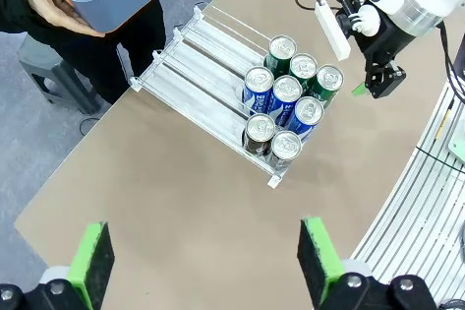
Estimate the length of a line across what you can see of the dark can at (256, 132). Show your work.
True size ≈ 4.7 cm
Endpoints: (245, 130), (272, 137)
Apparent size = √((272 − 245)² + (137 − 130)²) = 28 px
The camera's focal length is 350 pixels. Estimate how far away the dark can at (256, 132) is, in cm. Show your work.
Depth = focal length × true size ÷ apparent size = 350 × 4.7 ÷ 28 = 58.8 cm
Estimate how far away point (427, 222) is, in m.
0.760
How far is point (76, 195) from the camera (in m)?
0.702
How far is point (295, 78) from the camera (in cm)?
61.3
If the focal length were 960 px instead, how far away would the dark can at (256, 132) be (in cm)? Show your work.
Depth = focal length × true size ÷ apparent size = 960 × 4.7 ÷ 28 = 161.1 cm
